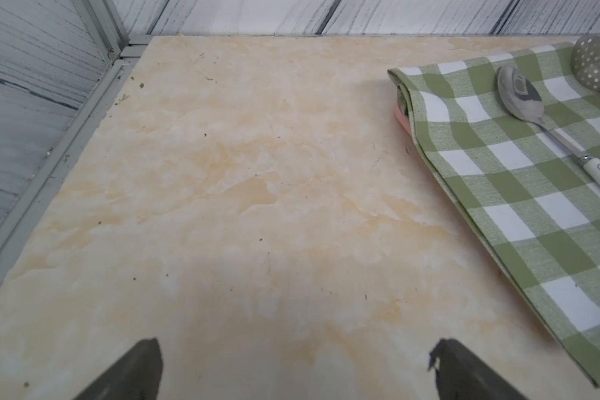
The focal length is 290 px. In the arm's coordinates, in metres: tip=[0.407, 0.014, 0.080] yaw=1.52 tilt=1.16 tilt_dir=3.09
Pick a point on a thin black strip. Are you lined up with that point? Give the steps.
Thin black strip: pixel (501, 22)
Going straight down, the gripper lands at: (290, 381)
Gap right in the picture ≈ 0.251 m
Gap up in the picture ≈ 0.329 m
Picture right, in the arm's axes = (cos(yaw), sin(yaw)) = (cos(1.52), sin(1.52)) = (0.051, 0.999)
Picture up, in the arm's axes = (-sin(yaw), cos(yaw)) = (-0.999, 0.051)
Move = gap right × picture right + gap up × picture up = 0.251 × (0.051, 0.999) + 0.329 × (-0.999, 0.051) = (-0.316, 0.268) m
Target = tip + move = (0.407, 0.014) + (-0.316, 0.268) = (0.091, 0.282) m
Length of the move = √((-0.316)² + 0.268²) = 0.414 m
Lined up (within 0.02 m)? 0.414 ≥ 0.02, so no
